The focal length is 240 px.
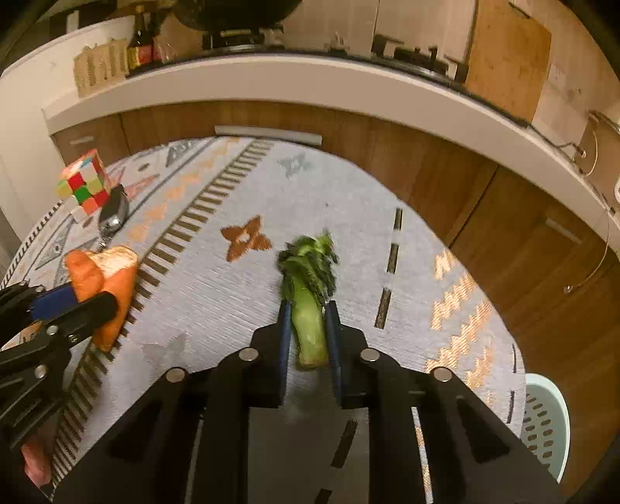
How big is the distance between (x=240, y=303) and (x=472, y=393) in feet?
0.41

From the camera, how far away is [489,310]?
140mm

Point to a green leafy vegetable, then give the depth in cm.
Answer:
[308, 271], 13.1 cm

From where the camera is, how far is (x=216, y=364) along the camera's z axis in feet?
0.37

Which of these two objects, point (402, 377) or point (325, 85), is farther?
point (325, 85)

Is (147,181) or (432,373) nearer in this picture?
(432,373)

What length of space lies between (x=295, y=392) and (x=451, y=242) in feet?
1.10

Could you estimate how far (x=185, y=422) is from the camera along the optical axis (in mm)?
51

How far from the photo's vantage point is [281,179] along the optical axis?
0.21 metres

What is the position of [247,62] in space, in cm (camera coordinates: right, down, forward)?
(-6.7, -20.5, 19.2)

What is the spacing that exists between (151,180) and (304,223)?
0.613ft

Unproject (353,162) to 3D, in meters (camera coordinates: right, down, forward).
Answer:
(0.055, -0.111, 0.277)

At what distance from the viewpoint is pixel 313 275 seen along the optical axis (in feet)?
0.43

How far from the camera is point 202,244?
0.16m

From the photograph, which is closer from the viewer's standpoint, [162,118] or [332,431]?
[332,431]

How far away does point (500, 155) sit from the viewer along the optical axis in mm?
194

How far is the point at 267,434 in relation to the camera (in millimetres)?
89

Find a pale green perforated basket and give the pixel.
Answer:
(543,419)
